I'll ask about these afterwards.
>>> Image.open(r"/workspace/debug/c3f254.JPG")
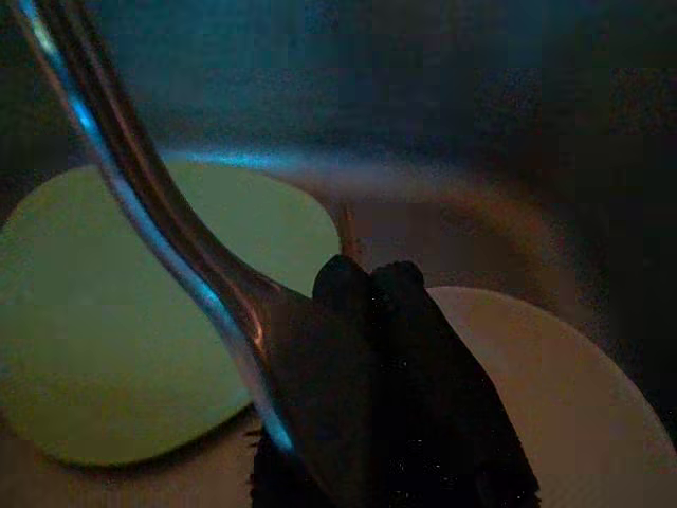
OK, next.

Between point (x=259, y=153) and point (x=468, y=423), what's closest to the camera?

Point (x=468, y=423)

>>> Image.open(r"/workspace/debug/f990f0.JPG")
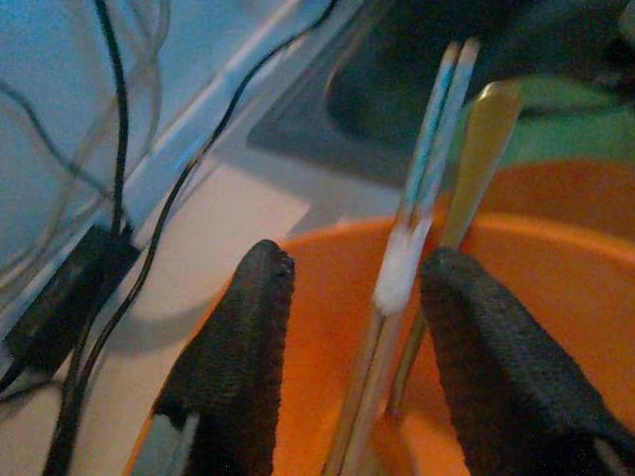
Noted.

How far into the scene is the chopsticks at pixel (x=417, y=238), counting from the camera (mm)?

~135 mm

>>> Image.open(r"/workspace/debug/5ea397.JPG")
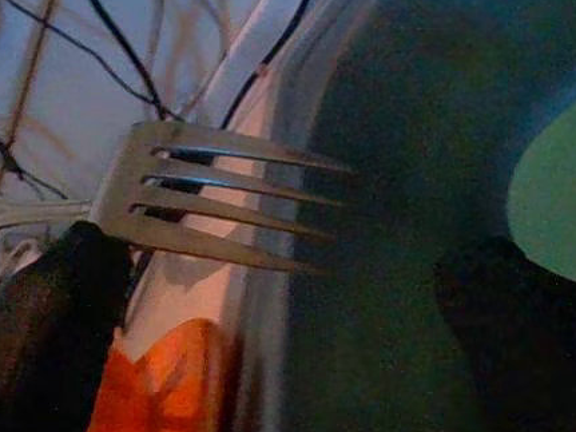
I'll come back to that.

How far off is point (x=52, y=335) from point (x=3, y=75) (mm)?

~530 mm

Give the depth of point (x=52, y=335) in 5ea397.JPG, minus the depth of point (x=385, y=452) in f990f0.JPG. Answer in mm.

-82 mm

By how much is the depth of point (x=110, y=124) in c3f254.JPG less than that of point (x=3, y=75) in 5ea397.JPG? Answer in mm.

446 mm

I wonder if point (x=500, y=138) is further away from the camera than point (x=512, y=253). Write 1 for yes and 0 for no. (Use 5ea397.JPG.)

1

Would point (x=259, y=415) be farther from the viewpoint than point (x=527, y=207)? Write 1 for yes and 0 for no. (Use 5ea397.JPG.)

0

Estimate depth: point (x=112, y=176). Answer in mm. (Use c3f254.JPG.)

~63 mm

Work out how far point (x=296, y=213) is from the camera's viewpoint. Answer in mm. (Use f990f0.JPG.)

~304 mm

